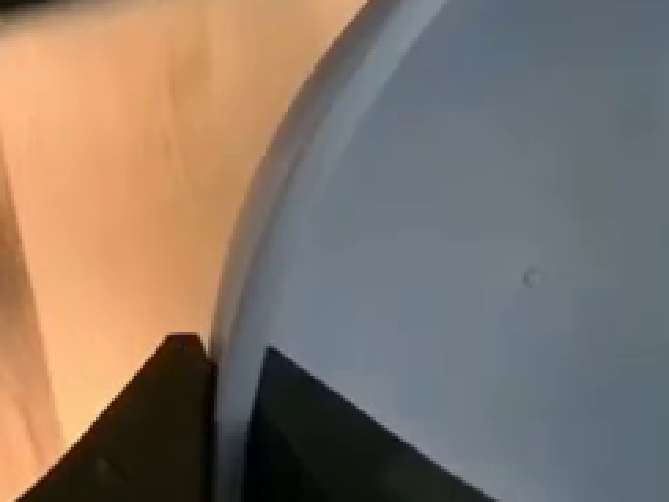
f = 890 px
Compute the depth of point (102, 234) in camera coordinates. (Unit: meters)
Roughly 0.161m.
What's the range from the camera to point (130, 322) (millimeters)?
166mm.
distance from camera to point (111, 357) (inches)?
Somewhere near 6.6in.
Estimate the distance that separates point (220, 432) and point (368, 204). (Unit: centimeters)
Around 3.9cm, point to point.
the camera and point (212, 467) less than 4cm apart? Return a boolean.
false
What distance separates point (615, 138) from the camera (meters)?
About 0.131m from the camera.
